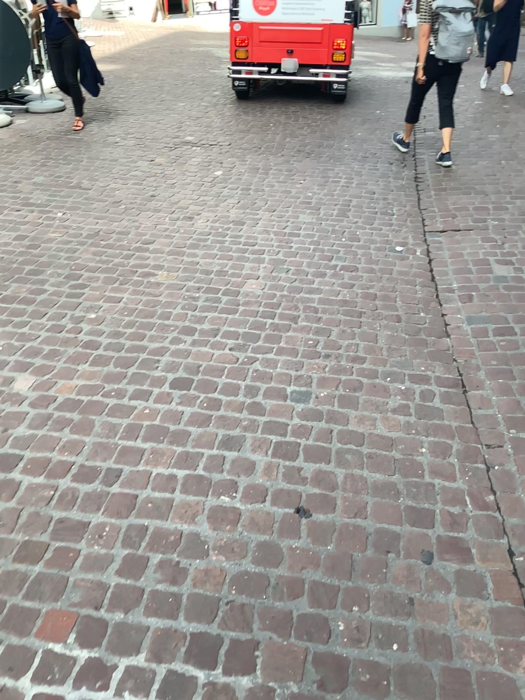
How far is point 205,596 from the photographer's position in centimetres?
158

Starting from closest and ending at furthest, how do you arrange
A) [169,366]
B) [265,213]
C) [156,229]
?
[169,366]
[156,229]
[265,213]

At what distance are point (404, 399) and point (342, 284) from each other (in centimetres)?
101

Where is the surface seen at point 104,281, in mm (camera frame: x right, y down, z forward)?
(-851, -328, 3133)

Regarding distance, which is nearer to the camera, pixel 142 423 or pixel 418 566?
pixel 418 566

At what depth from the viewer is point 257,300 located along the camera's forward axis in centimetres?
297

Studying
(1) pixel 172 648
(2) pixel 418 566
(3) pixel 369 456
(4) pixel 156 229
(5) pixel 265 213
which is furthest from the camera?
(5) pixel 265 213

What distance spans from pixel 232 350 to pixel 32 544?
1.18m

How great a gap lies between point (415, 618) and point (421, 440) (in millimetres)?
702

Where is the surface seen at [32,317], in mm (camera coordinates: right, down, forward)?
(-1111, -123, 2818)

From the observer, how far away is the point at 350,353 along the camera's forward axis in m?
2.57

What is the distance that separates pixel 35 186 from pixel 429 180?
3103mm

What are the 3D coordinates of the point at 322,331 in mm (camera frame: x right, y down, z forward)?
(289, -54, 2732)

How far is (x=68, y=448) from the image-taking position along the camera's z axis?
6.77 ft

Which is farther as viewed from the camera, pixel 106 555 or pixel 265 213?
pixel 265 213

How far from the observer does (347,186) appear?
4527 mm

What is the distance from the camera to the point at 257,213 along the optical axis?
401 centimetres

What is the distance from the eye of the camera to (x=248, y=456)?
2.03 metres

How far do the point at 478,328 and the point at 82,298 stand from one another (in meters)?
1.98

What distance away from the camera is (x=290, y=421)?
2.19 m

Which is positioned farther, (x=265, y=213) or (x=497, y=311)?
(x=265, y=213)

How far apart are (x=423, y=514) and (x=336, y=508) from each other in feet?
0.89

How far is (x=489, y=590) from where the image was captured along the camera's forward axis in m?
1.59
